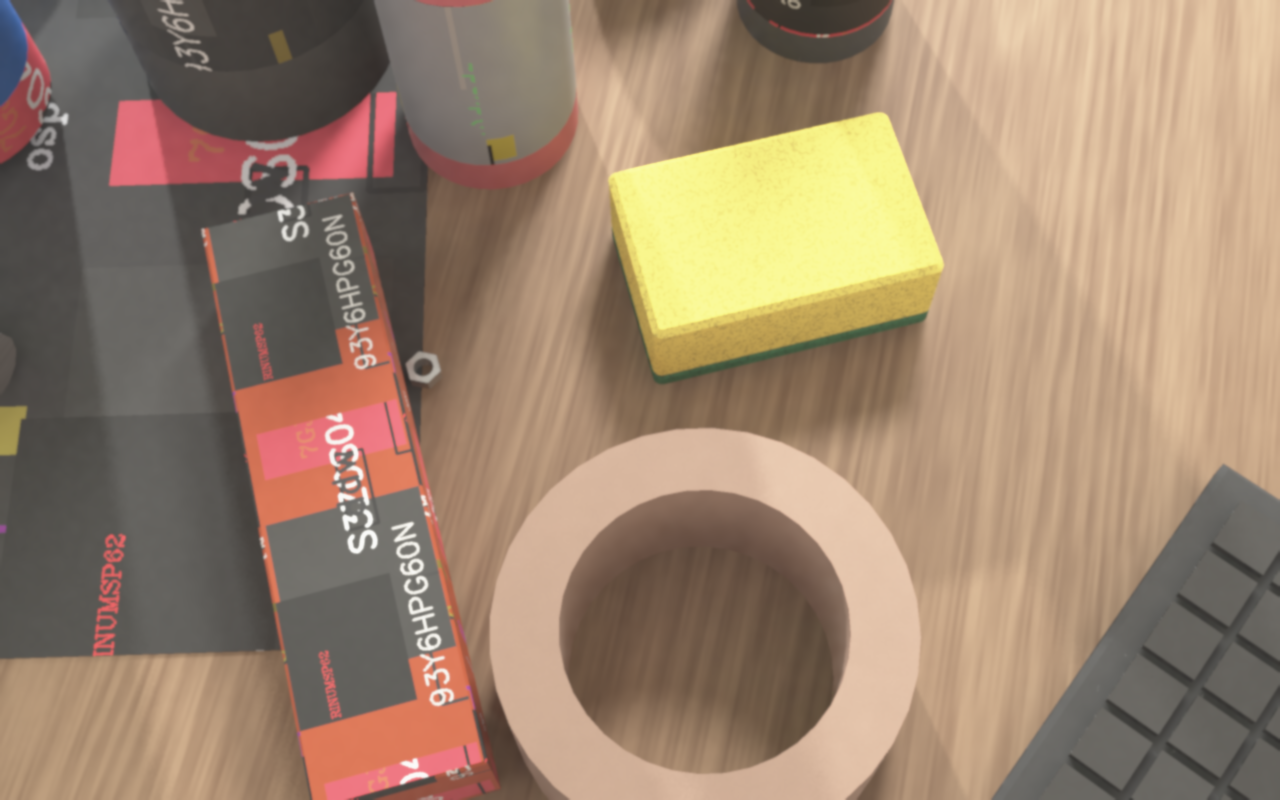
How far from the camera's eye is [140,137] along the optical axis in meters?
0.539

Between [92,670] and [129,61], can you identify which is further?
[129,61]

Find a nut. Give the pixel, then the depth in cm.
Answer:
(422, 361), 50.1 cm

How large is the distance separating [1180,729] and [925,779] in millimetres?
70

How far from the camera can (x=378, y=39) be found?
1.746ft

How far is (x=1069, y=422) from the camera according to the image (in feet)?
1.617

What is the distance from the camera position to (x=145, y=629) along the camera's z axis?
47.1cm

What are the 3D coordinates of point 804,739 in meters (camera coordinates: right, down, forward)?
(0.042, 0.086, 0.407)

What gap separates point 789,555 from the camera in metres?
0.456

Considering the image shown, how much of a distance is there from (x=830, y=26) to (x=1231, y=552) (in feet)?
0.684

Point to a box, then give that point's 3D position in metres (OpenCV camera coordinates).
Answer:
[345, 512], at (-0.081, 0.031, 0.443)

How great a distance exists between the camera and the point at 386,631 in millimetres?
429

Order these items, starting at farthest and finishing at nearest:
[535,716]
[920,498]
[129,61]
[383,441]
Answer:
[129,61], [920,498], [383,441], [535,716]

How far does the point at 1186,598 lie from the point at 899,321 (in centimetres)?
11.9

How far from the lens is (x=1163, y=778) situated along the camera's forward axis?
43.3 centimetres

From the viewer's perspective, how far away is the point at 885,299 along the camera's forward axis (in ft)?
1.588

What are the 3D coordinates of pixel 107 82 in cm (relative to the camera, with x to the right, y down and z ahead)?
(-18.1, -10.8, 54.8)

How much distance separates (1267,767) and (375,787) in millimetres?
237
